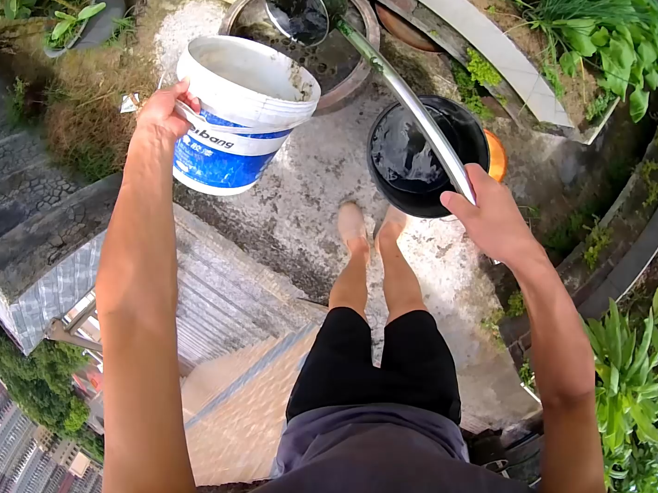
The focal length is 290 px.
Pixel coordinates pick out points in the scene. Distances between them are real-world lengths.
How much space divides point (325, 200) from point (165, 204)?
0.801 m

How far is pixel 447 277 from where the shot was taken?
1141 millimetres

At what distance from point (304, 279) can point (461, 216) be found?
3.181 ft

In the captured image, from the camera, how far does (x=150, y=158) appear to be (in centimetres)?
28.6

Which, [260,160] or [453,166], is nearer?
[453,166]

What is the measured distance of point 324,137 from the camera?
3.215 feet

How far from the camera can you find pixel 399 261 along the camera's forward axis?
0.889 meters

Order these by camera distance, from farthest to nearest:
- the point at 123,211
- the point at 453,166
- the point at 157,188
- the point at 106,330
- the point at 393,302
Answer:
the point at 393,302
the point at 453,166
the point at 157,188
the point at 123,211
the point at 106,330

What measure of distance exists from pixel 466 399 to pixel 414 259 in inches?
44.65

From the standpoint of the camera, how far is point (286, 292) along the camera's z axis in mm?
1269

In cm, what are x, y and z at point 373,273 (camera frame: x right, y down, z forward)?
(18.5, 11.2, 118.6)

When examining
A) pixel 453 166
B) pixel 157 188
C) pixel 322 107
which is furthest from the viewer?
pixel 322 107

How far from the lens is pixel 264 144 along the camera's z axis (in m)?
0.469

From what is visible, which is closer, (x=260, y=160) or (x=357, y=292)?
(x=260, y=160)

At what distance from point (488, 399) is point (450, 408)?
149.0 centimetres

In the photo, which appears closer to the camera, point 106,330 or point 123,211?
point 106,330

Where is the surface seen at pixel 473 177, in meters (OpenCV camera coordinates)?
(0.170, -0.083, 0.301)

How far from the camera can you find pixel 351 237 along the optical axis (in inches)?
41.69

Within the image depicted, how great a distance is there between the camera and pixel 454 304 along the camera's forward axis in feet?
3.927

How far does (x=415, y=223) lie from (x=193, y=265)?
1.309 m

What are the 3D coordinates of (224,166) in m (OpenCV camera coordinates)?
(-0.185, -0.146, 0.480)

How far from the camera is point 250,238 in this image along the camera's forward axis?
1.162 m

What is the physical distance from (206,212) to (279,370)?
905 millimetres
